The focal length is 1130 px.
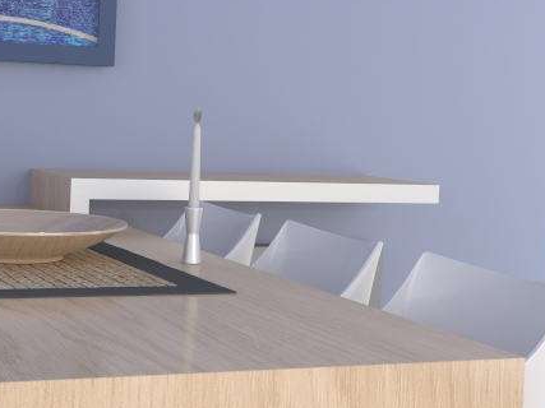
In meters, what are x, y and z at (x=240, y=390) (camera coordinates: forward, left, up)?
(1.51, 0.04, -0.24)

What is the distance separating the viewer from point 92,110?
3.80m

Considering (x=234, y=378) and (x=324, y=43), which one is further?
(x=324, y=43)

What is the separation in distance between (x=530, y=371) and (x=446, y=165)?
259 centimetres

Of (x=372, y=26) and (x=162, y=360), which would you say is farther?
(x=372, y=26)

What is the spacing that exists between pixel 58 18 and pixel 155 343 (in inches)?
87.6

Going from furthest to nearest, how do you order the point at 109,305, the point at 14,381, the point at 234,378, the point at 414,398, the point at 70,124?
the point at 70,124, the point at 109,305, the point at 414,398, the point at 234,378, the point at 14,381

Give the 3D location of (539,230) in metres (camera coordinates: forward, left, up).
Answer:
(4.71, -1.06, -0.10)

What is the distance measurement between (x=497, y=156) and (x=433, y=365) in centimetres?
304

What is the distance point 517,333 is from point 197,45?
2090 mm

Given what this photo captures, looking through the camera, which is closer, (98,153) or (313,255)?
(313,255)

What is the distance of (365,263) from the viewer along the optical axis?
2479 mm

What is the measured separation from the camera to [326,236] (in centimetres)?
279

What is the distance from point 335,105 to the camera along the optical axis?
4228 mm

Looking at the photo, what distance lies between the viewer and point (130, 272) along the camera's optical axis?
232 centimetres

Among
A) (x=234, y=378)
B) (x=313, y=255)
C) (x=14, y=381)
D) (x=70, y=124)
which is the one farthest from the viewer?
(x=70, y=124)

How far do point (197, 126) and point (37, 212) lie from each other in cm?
47

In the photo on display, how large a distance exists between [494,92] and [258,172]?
3.51 ft

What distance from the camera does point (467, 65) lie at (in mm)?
4483

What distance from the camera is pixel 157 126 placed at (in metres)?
3.92

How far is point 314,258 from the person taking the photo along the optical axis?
2.80m

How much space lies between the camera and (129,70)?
3.85m

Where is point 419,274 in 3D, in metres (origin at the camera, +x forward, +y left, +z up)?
(2.34, -0.29, -0.14)
